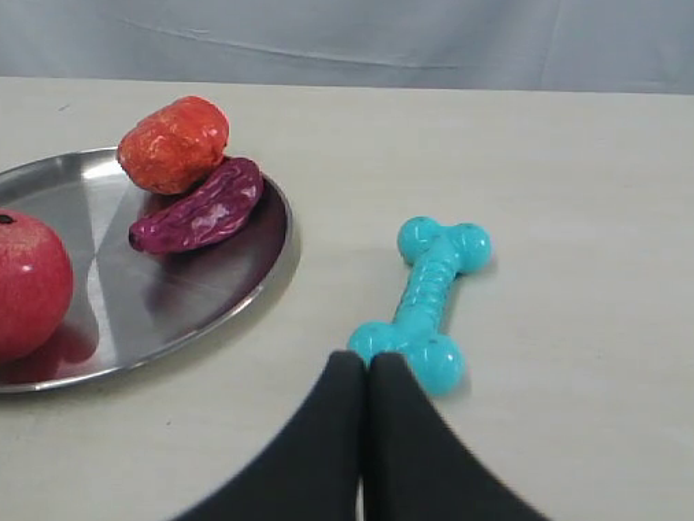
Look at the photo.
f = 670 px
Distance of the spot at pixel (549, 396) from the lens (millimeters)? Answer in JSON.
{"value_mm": 349}
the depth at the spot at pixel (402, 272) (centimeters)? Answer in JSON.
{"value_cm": 43}
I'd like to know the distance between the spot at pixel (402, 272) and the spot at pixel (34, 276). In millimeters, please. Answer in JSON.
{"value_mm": 213}
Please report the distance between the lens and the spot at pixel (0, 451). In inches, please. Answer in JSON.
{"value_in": 13}
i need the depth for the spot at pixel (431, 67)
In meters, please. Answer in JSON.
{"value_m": 0.95}
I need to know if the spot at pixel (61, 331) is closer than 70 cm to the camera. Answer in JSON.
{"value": true}
